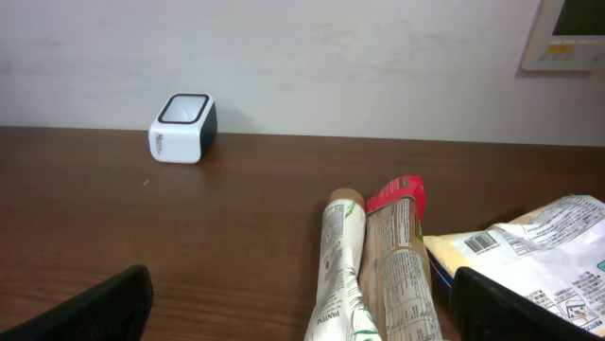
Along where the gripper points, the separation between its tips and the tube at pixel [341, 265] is 0.124 m.
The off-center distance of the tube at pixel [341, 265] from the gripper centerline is 0.034 m right.
